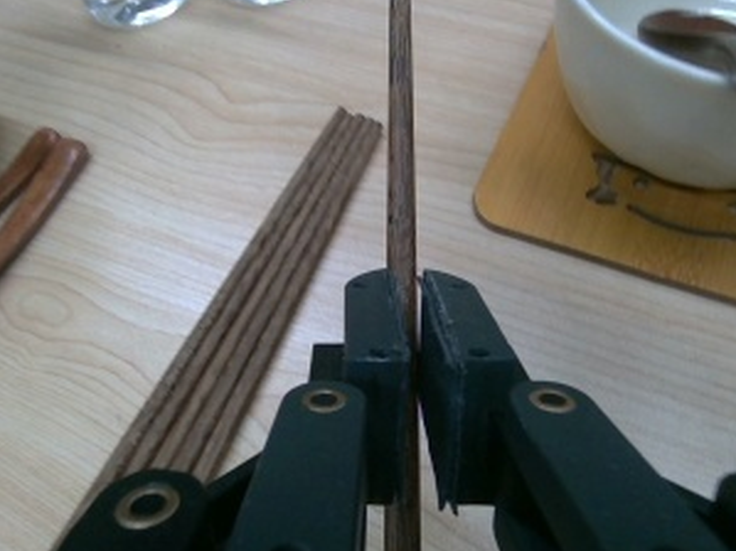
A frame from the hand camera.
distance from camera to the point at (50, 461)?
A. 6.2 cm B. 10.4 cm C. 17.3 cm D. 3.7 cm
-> C. 17.3 cm
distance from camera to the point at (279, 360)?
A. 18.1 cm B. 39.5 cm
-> A. 18.1 cm
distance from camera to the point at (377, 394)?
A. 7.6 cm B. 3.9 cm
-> A. 7.6 cm
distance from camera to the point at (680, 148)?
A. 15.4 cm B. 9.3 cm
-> A. 15.4 cm
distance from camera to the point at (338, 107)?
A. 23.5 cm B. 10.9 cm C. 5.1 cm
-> A. 23.5 cm
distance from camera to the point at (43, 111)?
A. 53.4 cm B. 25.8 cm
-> B. 25.8 cm
